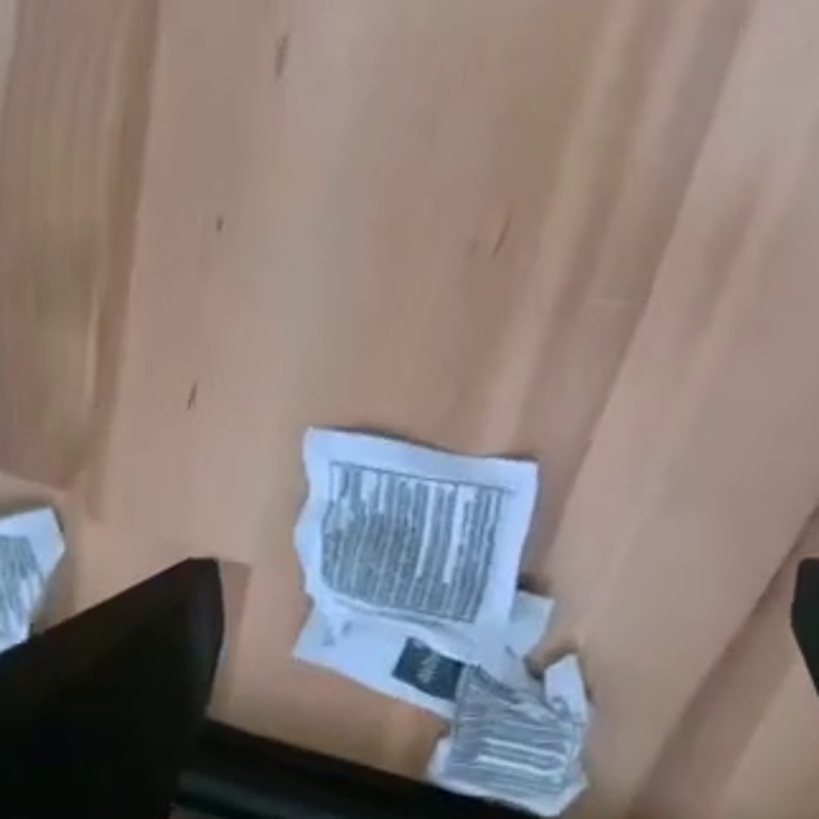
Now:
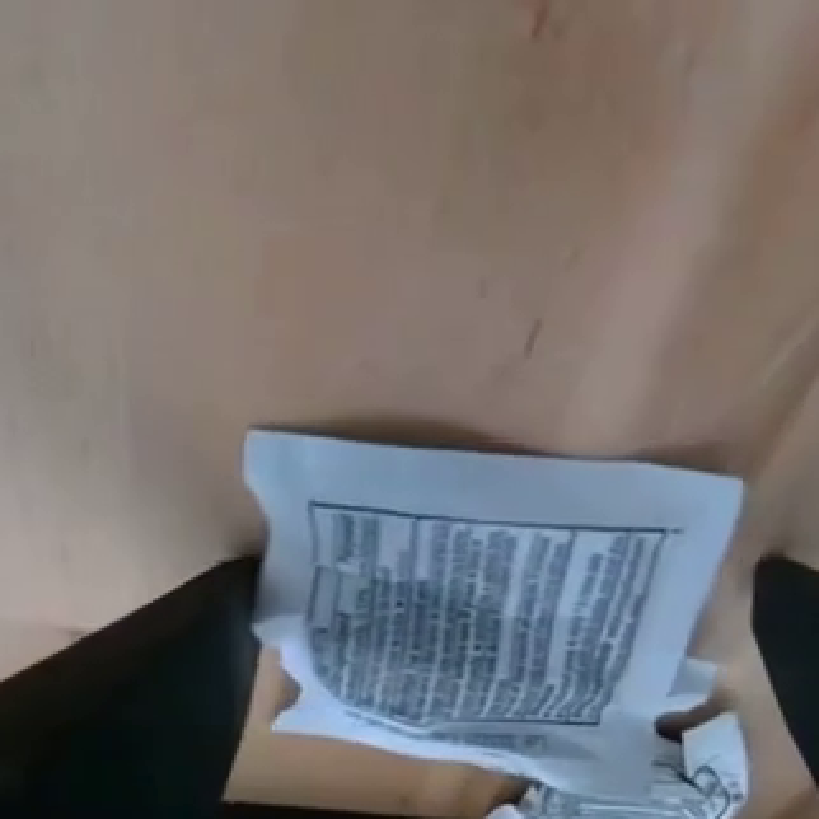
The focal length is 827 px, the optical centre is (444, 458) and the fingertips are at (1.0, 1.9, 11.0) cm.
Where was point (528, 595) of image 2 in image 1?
[435, 524]
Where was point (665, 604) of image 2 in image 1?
[506, 536]
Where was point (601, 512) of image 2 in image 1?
[470, 477]
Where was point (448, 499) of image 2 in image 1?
[396, 464]
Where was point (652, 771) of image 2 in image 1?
[520, 691]
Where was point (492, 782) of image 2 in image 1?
[432, 726]
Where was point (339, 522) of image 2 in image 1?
[343, 474]
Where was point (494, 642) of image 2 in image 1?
[416, 554]
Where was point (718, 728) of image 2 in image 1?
[566, 671]
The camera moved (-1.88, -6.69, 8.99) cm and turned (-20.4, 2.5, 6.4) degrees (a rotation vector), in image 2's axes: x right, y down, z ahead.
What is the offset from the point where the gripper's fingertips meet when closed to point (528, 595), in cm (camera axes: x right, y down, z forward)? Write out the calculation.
Same point in image 1: (435, 524)
Lens distortion: small
With the camera's turn undone = (435, 524) rotated by (20.4, -2.5, -6.4) degrees = (388, 227)
Shift in y = 227 - 595 = -368 px
Pixels from centre = 227 - 458 = -231 px
Depth = (focal length · move down - pixels from centre · move ahead) / shift = (827 · (-6.69) - (-231) · 8.99) / (-368) = (-5532.63 - (-2076.69)) / (-368) = -3455.94 / (-368) = 9.4 cm
Right of the camera = (x - centre x) · depth / focal length = (528 - 444) · 9.4 / 827 = 1.0 cm
Down from the camera = (y - centre y) · depth / focal length = (595 - 458) · 9.4 / 827 = 1.6 cm
From the fingertips = (right, down, depth) - fingertips = (1.0, 1.6, 9.4) - (1.0, 1.9, 11.0) = (0.0, -0.3, -1.6) cm
Would the fingertips close on that exact spot? yes
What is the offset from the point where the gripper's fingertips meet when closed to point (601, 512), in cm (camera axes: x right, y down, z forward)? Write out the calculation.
Same point in image 1: (470, 477)
Lens distortion: small
With the camera's turn undone = (470, 477) rotated by (20.4, -2.5, -6.4) degrees = (419, 171)
Shift in y = 171 - 512 = -341 px
Pixels from centre = 171 - 458 = -287 px
Depth = (focal length · move down - pixels from centre · move ahead) / shift = (827 · (-6.69) - (-287) · 8.99) / (-341) = (-5532.63 - (-2580.13)) / (-341) = -2952.5 / (-341) = 8.7 cm
Right of the camera = (x - centre x) · depth / focal length = (601 - 444) · 8.7 / 827 = 1.7 cm
Down from the camera = (y - centre y) · depth / focal length = (512 - 458) · 8.7 / 827 = 0.6 cm
From the fingertips = (right, down, depth) - fingertips = (1.7, 0.6, 8.7) - (1.0, 1.9, 11.0) = (0.7, -1.3, -2.3) cm
Would the fingertips close on that exact spot? no
